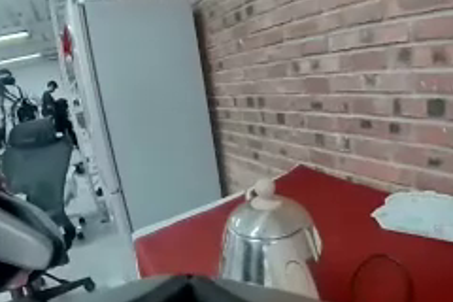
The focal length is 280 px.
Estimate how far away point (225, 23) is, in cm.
116.7
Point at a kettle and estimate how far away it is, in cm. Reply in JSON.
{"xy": [270, 236], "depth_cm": 28.6}
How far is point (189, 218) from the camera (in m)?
0.745
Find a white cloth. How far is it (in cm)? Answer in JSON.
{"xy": [423, 216], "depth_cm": 45.5}
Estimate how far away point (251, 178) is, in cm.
126.8
